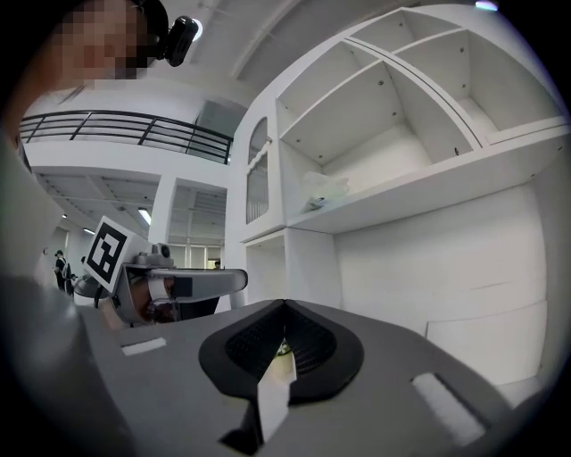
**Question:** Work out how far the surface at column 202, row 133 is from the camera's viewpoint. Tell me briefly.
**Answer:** Looks like 86.1 inches.

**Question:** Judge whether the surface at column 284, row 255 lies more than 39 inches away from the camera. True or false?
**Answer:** false

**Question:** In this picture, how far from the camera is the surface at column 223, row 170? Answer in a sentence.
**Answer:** I'd estimate 80.3 inches.

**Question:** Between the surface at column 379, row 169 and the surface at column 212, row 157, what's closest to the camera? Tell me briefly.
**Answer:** Going with the surface at column 379, row 169.

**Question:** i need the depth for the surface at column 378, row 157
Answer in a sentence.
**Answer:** Its depth is about 15.2 inches.

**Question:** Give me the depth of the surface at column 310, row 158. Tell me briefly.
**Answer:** 20.7 inches.

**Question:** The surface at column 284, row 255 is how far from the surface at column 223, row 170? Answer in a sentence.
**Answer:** That's roughly 81.1 inches.

